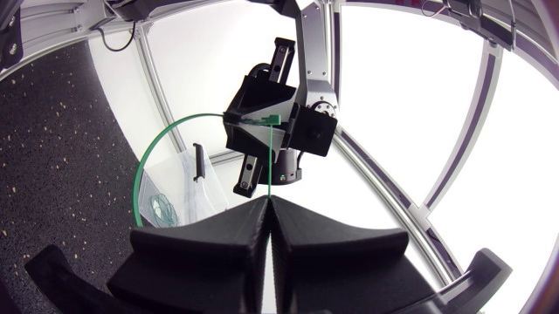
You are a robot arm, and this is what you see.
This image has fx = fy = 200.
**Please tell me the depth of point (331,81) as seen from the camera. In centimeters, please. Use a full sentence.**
Point (331,81) has a depth from the camera of 88.6 cm.

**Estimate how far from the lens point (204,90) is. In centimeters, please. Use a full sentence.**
Point (204,90) sits 76.3 cm from the camera.

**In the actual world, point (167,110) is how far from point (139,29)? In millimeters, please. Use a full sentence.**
The vector from point (167,110) to point (139,29) has a length of 354 mm.

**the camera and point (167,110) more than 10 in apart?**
Yes.

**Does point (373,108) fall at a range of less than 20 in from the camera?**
No.

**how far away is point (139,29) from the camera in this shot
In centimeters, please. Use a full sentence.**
Point (139,29) has a depth from the camera of 48.4 cm.

